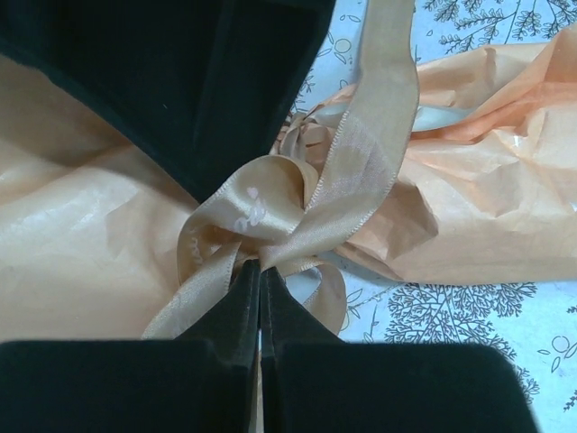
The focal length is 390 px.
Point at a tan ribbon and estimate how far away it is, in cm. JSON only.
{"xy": [284, 212], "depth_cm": 12.3}
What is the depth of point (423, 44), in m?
0.21
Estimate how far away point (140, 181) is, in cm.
13.7
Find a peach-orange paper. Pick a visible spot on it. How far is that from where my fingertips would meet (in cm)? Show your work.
Where the fingertips would meet: pixel (262, 269), depth ≈ 14.9 cm
Peach-orange paper: pixel (517, 202), depth ≈ 13.9 cm
Forward = object depth - fingertip depth = 13.9 - 14.9 = -1.0 cm
Right of the fingertips ≈ 9.2 cm
Down from the fingertips ≈ -2.5 cm
Distance = √(forward² + right² + down²) = √((-1.0)² + 9.2² + (-2.5)²) = 9.6 cm
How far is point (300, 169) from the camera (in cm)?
12.9
